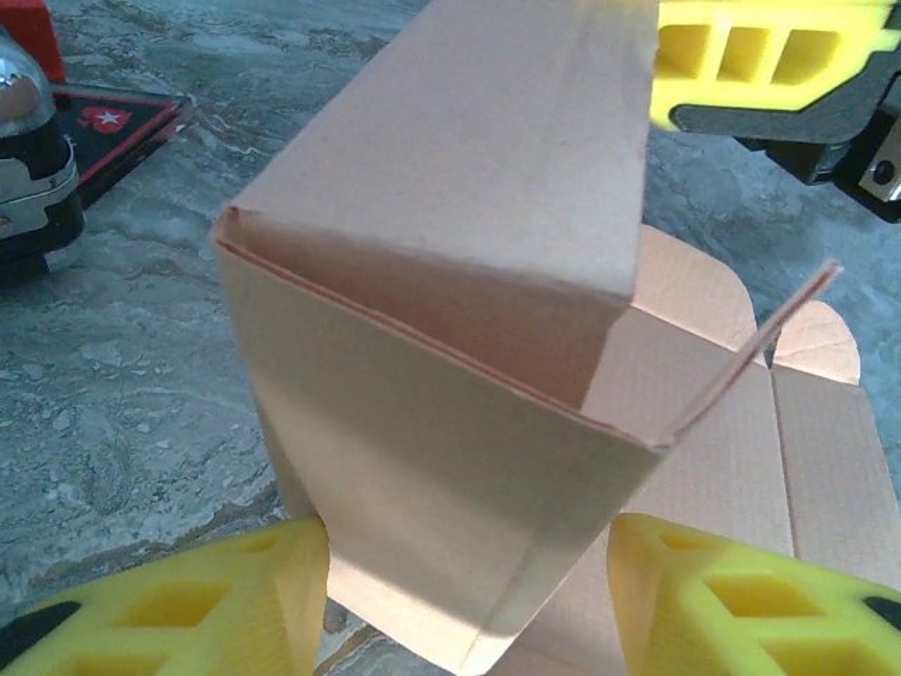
Q: how far in front of the tool tip is the red block seen at <33, 31>, along the approach
1. 48.9 centimeters
2. 14.3 centimeters
3. 26.4 centimeters
4. 90.7 centimeters
A: 2
Q: how far should the hand go to the side and up or down to be in front of the red block seen at <33, 31>
1. left by 14.7 centimeters and down by 8.6 centimeters
2. right by 14.7 centimeters and down by 8.6 centimeters
3. right by 14.7 centimeters and up by 8.6 centimeters
4. left by 14.7 centimeters and up by 8.6 centimeters
A: 4
